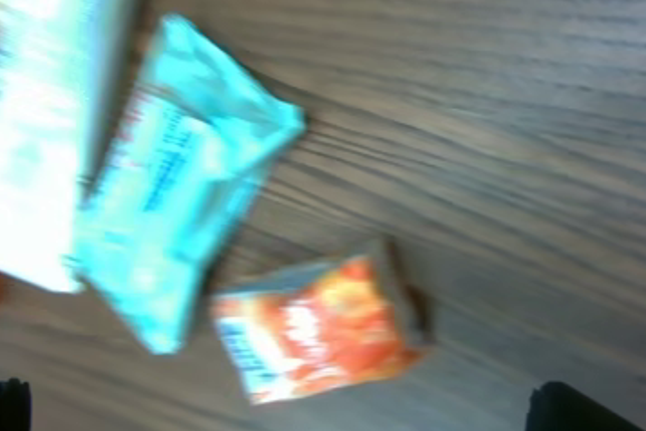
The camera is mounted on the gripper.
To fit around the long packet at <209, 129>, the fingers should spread 0.06m.
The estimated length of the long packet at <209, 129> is 0.12m.
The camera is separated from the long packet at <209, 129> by 0.24m.
